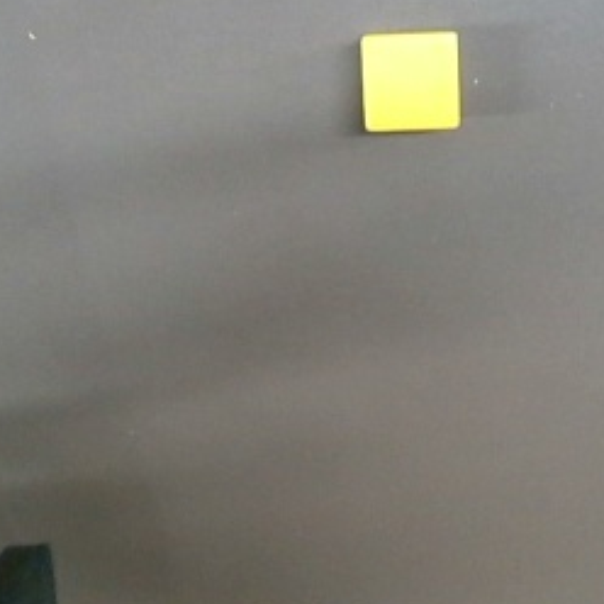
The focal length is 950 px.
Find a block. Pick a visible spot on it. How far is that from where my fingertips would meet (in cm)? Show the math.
Where the fingertips would meet: at (333, 556), depth ≈ 16.4 cm
Block: at (407, 64), depth ≈ 49.2 cm
Ahead = object depth - fingertip depth = 49.2 - 16.4 = 32.8 cm
Right of the fingertips ≈ 1.7 cm
Down from the fingertips ≈ -13.7 cm
Straight-line distance = sqrt(ahead^2 + right^2 + down^2) = sqrt(32.8^2 + 1.7^2 + (-13.7)^2) = 35.6 cm
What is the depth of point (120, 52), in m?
0.544
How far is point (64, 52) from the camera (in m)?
0.545
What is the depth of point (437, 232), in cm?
55.8
